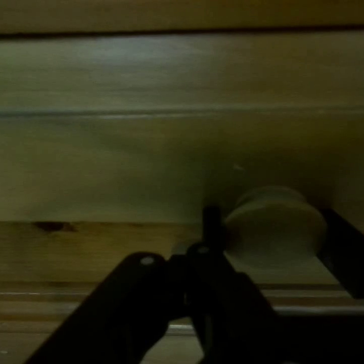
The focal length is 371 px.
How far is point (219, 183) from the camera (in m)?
0.147
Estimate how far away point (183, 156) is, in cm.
13.9
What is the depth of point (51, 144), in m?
0.139
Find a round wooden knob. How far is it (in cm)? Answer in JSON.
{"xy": [274, 243], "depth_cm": 14.6}
